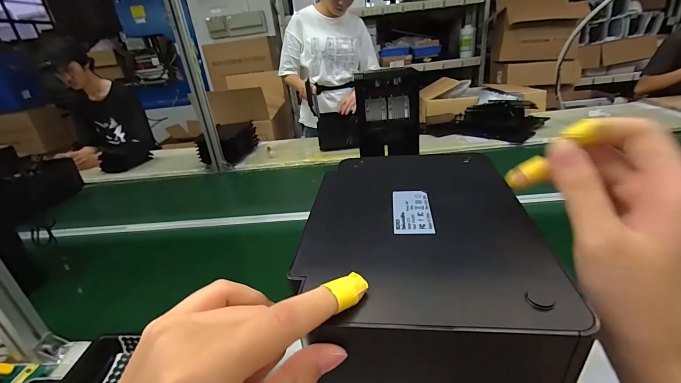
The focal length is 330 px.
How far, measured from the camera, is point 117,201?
137.4 centimetres

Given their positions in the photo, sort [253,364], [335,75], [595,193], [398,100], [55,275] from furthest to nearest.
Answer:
[335,75] → [398,100] → [55,275] → [595,193] → [253,364]

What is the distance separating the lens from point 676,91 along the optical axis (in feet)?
5.169

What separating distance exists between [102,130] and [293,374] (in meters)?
2.158

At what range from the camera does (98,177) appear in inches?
57.04

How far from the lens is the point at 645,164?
16.8cm

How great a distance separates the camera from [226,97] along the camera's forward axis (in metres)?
1.603

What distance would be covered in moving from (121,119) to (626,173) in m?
2.231

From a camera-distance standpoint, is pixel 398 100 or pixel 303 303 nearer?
pixel 303 303

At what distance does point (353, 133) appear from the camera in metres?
1.349

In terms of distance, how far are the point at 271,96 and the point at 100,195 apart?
1.240m

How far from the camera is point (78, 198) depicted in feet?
4.495

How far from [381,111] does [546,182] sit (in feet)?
2.876

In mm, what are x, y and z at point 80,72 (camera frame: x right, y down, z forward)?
(-1278, -584, 1603)

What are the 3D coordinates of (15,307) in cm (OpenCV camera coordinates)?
(-55.9, 20.0, 56.0)

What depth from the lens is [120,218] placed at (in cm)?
138.1

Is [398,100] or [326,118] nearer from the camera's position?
[398,100]

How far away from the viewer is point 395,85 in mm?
1023

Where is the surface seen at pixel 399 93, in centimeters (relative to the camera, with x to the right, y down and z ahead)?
(18.6, -31.0, 102.5)

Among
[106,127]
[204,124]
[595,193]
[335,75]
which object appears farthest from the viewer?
[106,127]

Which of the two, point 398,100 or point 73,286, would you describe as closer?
point 73,286

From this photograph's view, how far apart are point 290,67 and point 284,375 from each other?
1.650 m

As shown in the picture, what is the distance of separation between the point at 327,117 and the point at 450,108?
0.680 meters
